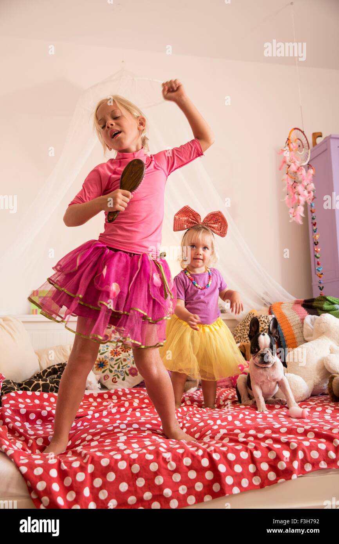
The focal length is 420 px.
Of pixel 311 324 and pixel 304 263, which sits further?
pixel 304 263

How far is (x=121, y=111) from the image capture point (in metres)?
1.44

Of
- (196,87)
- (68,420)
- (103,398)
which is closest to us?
(68,420)

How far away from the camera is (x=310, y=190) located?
349cm

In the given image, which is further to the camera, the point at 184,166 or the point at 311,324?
the point at 184,166

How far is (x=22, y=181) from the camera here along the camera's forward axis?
3.41m

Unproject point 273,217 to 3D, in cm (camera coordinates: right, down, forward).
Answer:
(96, -51, 391)

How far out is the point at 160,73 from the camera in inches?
149

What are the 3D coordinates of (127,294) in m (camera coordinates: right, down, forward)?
(-0.13, 0.07, 1.27)

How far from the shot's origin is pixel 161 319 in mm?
1305

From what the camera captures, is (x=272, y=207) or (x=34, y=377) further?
(x=272, y=207)

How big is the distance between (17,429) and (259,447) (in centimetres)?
76

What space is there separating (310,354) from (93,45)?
315 cm

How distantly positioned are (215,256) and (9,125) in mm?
2295

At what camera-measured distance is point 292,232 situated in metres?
3.94

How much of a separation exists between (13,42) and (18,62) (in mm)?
173

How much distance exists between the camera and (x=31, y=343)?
2949 mm

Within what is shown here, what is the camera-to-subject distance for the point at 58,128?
138 inches

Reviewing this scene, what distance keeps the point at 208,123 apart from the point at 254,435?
3.21 m

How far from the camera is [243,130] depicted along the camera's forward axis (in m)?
3.94

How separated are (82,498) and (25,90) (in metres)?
3.38

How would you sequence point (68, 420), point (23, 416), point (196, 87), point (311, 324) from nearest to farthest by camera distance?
1. point (68, 420)
2. point (23, 416)
3. point (311, 324)
4. point (196, 87)

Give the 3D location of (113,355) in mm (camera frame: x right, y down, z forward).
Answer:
(-347, 517, 2633)
